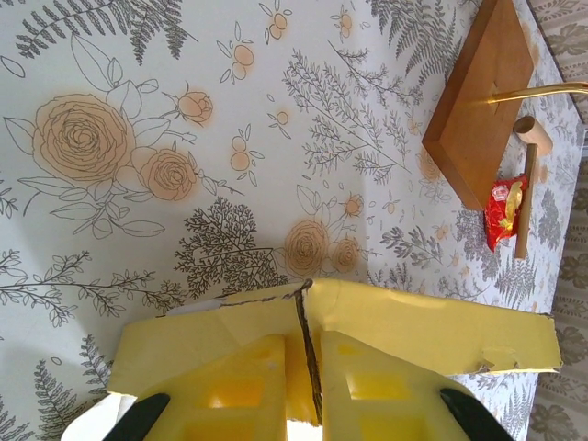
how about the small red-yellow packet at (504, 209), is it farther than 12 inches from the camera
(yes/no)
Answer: Yes.
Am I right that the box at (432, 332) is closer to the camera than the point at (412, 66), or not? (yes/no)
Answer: Yes.
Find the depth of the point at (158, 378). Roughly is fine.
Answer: 0.13 metres.
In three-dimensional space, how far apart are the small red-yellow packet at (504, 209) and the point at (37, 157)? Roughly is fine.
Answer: 0.44 metres.
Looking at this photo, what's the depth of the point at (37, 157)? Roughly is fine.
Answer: 0.15 metres.
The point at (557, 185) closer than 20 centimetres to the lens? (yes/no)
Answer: No.
